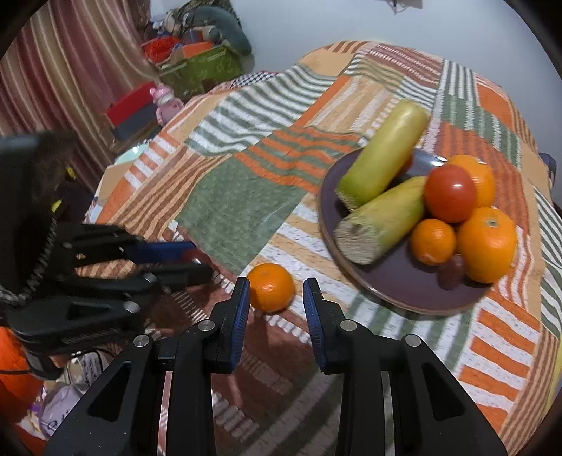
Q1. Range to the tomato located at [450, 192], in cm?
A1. approx. 11.3 cm

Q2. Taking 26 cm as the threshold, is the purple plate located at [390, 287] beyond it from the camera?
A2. no

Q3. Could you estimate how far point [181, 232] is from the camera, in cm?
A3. approx. 18.9 cm

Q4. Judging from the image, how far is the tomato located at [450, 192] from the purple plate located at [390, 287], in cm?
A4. approx. 8.1 cm

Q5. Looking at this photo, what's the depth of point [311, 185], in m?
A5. approx. 0.205 m

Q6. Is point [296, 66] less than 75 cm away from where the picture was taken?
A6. yes

